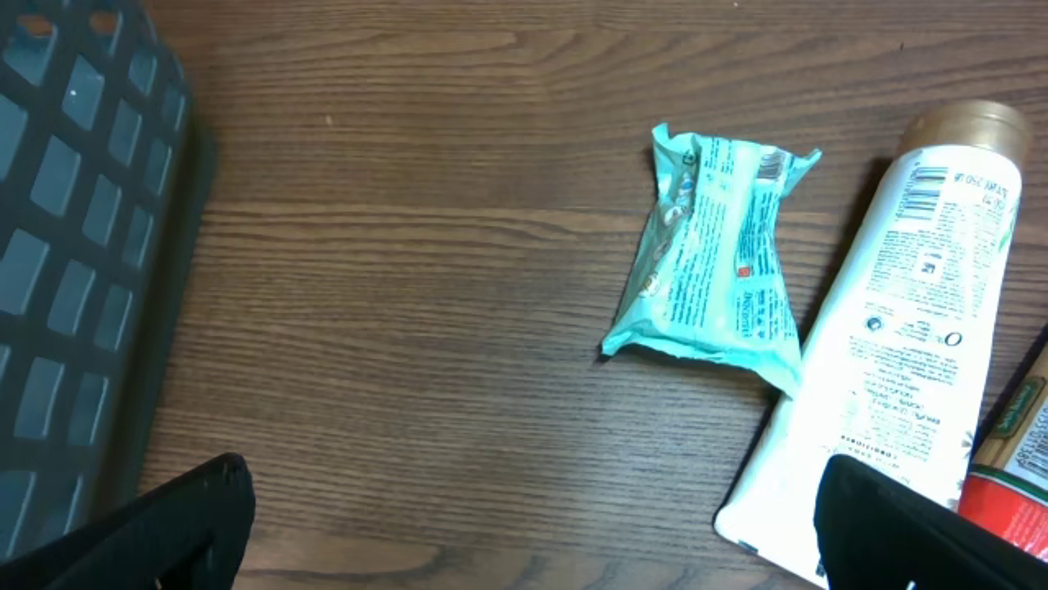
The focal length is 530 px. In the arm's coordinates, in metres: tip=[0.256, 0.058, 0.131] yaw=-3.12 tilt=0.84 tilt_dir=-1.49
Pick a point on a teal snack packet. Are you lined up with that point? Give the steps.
Teal snack packet: pixel (713, 264)
Spot straight below the gripper: (544, 500)
Gap right in the picture ≈ 0.073 m
Gap up in the picture ≈ 0.093 m
Picture right, in the arm's axes = (cos(yaw), sin(yaw)) = (cos(-3.12), sin(-3.12)) = (-1.000, -0.022)
Picture up, in the arm's axes = (-sin(yaw), cos(yaw)) = (0.022, -1.000)
Move = gap right · picture right + gap up · picture up = 0.073 · (-1.000, -0.022) + 0.093 · (0.022, -1.000) = (-0.071, -0.095) m
Goal = tip + move = (0.256, 0.058) + (-0.071, -0.095) = (0.185, -0.037) m
Length of the move = √((-0.071)² + (-0.095)²) = 0.119 m
Lined up (within 0.02 m)? 0.119 ≥ 0.02, so no
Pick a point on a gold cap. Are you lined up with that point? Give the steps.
Gold cap: pixel (970, 128)
Spot straight below the gripper: (544, 500)
Gap right in the picture ≈ 0.182 m
Gap up in the picture ≈ 0.146 m
Picture right, in the arm's axes = (cos(yaw), sin(yaw)) = (cos(-3.12), sin(-3.12)) = (-1.000, -0.022)
Picture up, in the arm's axes = (-sin(yaw), cos(yaw)) = (0.022, -1.000)
Move = gap right · picture right + gap up · picture up = 0.182 · (-1.000, -0.022) + 0.146 · (0.022, -1.000) = (-0.179, -0.150) m
Goal = tip + move = (0.256, 0.058) + (-0.179, -0.150) = (0.077, -0.092) m
Length of the move = √((-0.179)² + (-0.150)²) = 0.234 m
Lined up (within 0.02 m)? 0.234 ≥ 0.02, so no
